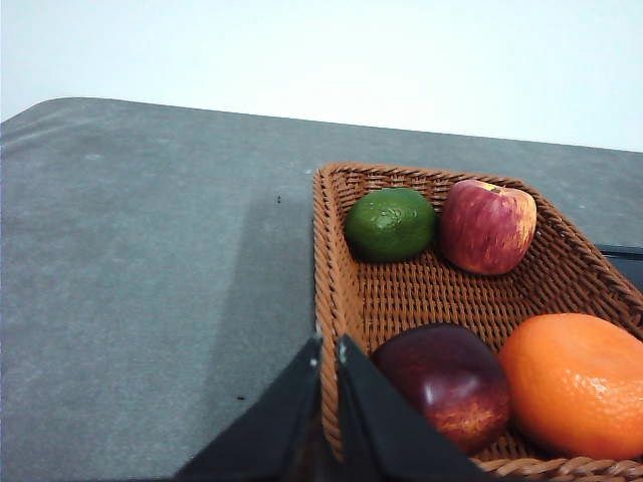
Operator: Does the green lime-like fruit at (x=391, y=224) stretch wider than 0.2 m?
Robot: no
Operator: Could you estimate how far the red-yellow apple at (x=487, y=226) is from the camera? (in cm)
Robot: 33.0 cm
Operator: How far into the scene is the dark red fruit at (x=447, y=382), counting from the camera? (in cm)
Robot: 19.4 cm
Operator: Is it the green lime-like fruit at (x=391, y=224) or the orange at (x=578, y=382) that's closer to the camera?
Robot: the orange
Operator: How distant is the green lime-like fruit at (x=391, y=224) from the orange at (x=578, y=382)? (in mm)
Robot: 166 mm
